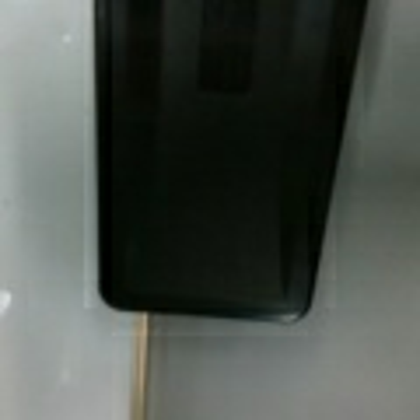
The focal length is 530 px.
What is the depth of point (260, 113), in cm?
10.2
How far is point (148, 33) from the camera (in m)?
0.097
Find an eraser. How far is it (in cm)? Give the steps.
Pixel: (218, 159)
Opposite edges: (99, 159), (337, 159)
Size in the image = 337 - 99 = 238 px
Physical size ≈ 4.7 cm
Depth = focal length × physical size / size in the image = 530 × 4.7 / 238 = 10.5 cm
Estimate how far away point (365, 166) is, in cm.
14.7
